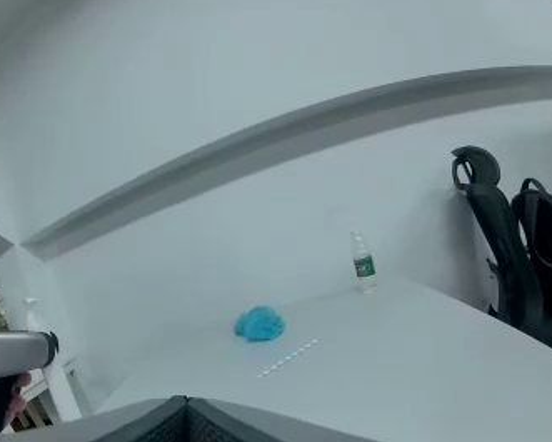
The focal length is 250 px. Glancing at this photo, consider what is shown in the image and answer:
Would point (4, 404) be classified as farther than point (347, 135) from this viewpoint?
No

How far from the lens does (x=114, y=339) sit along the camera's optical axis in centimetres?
107.8

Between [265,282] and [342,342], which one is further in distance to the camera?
[265,282]

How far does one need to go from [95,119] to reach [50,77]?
0.491m

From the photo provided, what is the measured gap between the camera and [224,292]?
3.685ft

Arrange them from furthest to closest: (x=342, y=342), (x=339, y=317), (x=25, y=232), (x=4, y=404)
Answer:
(x=25, y=232) → (x=339, y=317) → (x=342, y=342) → (x=4, y=404)

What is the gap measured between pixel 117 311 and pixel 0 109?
1.544 metres

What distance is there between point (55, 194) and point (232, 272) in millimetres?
1009

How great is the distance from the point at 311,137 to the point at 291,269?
594 mm

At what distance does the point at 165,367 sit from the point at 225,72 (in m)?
1.186

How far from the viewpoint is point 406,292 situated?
0.801 metres

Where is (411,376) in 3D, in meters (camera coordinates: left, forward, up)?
(-0.260, 0.403, -0.257)

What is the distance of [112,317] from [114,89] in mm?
1196

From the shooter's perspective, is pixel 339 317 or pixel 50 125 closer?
pixel 339 317

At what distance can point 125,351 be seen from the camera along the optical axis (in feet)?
3.536

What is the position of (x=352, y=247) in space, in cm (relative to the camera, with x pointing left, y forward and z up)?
(-27.0, 91.8, -8.7)

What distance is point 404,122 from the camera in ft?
4.006

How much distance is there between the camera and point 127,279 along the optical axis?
1.104 metres

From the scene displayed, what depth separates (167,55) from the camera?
1.047 m

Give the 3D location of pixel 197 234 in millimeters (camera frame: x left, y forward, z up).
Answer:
(356, 1135, -55)

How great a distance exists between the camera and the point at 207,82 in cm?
104.6

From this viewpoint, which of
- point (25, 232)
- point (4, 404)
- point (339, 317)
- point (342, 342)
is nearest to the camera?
point (4, 404)

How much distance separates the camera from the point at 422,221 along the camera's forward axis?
47.11 inches
